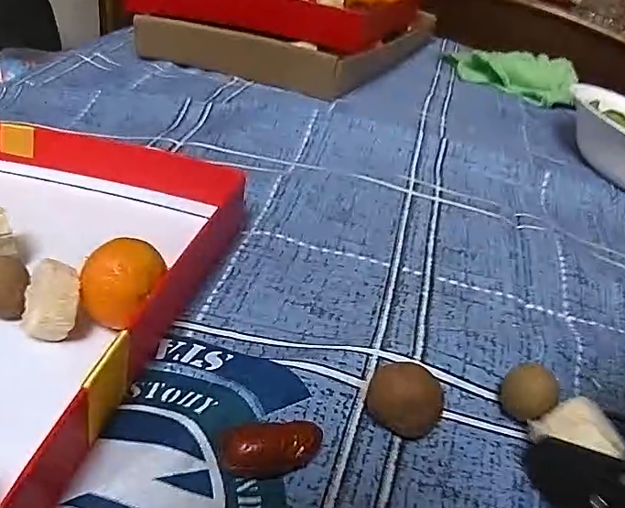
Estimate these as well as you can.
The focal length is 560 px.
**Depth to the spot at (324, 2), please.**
It's about 487 millimeters away.

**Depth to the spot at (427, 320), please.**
It's about 229 millimeters away.

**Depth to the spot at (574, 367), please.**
It's about 218 millimeters away.

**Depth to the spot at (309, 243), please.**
It's about 266 millimeters away.

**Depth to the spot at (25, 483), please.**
It's about 118 millimeters away.

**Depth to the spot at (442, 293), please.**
It's about 248 millimeters away.

